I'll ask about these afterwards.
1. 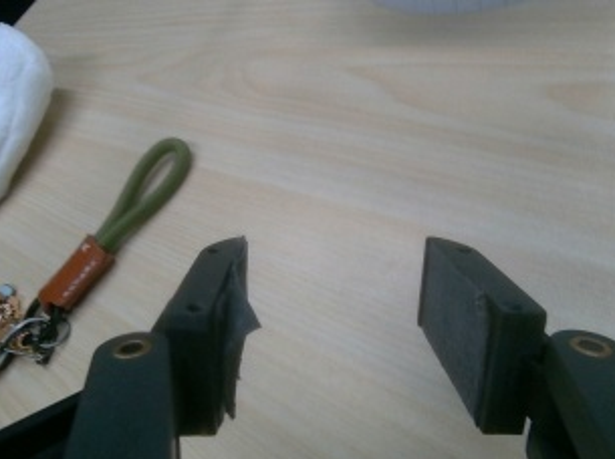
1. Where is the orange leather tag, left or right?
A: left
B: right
A
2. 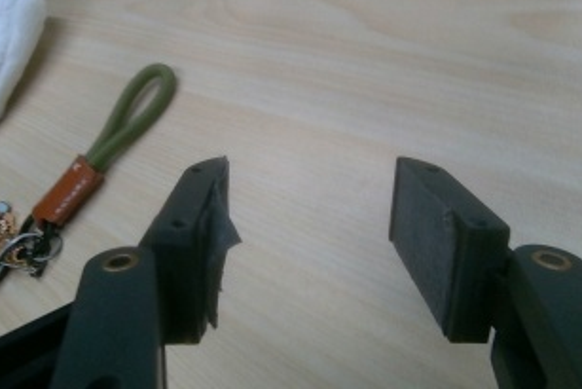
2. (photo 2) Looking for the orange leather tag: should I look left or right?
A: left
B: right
A
